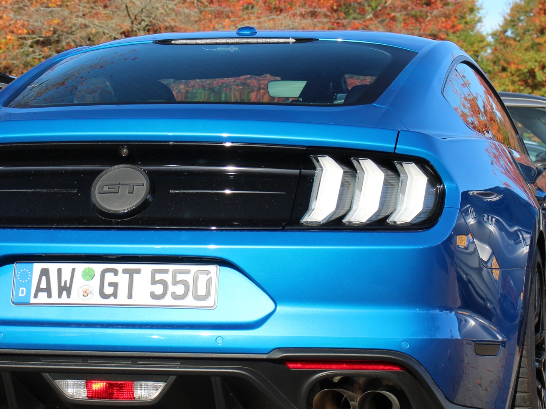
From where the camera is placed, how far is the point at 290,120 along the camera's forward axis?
3246 mm

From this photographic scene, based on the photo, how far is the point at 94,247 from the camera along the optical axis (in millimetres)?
3156

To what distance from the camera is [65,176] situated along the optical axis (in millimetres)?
3298

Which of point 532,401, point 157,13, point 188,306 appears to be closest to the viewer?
point 188,306

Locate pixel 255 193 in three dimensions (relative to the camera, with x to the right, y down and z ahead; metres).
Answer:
(-0.05, -0.03, 3.17)

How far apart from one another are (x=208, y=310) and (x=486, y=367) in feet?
2.80

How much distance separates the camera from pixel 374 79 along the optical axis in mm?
3688

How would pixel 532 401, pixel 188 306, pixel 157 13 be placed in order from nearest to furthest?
pixel 188 306
pixel 532 401
pixel 157 13

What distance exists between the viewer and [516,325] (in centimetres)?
347

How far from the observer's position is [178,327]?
3.10 meters

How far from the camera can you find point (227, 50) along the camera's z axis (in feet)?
13.7

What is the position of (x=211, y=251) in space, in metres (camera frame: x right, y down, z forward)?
(-0.18, 0.13, 3.09)

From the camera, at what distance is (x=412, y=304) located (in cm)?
308

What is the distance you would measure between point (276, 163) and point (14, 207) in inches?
32.3

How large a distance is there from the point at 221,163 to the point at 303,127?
26 centimetres

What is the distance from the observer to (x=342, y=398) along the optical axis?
3.19m

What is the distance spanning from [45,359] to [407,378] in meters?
1.05

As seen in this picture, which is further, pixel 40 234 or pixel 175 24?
pixel 175 24

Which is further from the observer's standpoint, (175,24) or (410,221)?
(175,24)

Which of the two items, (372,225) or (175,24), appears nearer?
(372,225)

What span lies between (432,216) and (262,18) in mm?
19310

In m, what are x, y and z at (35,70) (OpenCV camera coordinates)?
(-0.96, -0.54, 4.33)

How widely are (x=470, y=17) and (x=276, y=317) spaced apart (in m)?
60.9
